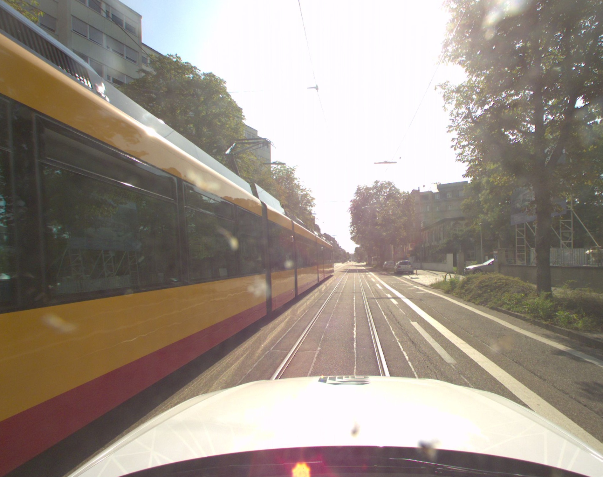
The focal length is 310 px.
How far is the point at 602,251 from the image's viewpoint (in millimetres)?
11471

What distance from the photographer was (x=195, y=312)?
4196mm

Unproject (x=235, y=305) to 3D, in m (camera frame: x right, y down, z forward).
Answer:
(-1.12, 1.16, 5.49)

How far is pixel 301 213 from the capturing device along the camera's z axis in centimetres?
4806

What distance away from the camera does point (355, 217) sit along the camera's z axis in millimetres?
53367

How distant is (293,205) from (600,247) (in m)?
35.4

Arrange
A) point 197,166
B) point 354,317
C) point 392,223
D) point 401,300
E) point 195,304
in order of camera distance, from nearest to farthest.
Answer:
point 195,304
point 197,166
point 354,317
point 401,300
point 392,223

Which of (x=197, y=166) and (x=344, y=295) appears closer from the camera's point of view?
(x=197, y=166)

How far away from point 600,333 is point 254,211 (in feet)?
24.4

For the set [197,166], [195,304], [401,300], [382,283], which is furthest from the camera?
[382,283]

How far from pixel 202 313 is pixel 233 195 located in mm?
2236

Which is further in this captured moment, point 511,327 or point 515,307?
point 515,307

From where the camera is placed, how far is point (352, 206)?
5629 cm

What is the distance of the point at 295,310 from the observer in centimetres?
930

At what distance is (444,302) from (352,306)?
351 cm

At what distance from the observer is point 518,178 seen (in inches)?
326

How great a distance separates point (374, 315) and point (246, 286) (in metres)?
3.86

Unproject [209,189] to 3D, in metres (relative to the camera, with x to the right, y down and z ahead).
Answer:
(-1.33, -0.70, 4.84)

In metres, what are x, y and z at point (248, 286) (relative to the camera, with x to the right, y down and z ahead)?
(-1.01, 0.94, 6.19)

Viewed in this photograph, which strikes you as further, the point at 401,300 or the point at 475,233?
the point at 475,233

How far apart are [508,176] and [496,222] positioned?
23182 mm

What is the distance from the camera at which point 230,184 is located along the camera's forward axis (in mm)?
5758

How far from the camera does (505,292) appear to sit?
369 inches
